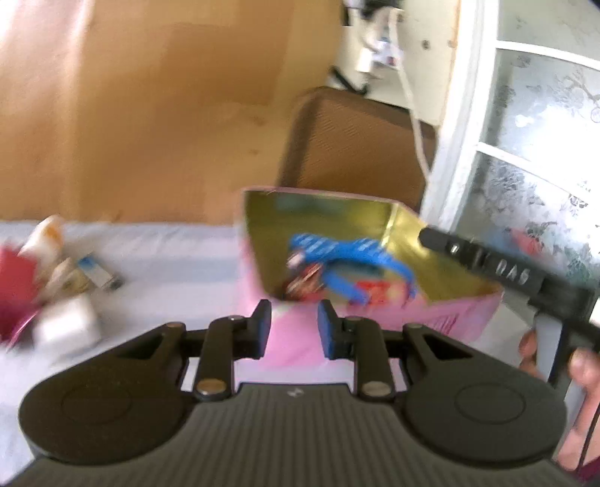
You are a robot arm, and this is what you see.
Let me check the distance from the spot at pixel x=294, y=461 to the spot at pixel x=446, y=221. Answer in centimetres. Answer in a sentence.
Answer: The spot at pixel x=446, y=221 lies at a distance from the spot at pixel x=294, y=461 of about 68 cm.
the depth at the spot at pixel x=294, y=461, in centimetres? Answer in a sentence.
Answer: The spot at pixel x=294, y=461 has a depth from the camera of 4 cm.
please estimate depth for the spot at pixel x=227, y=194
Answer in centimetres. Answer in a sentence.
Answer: Along the camera's viewing axis, the spot at pixel x=227, y=194 is 45 cm out.
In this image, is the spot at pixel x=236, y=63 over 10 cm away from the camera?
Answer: Yep.
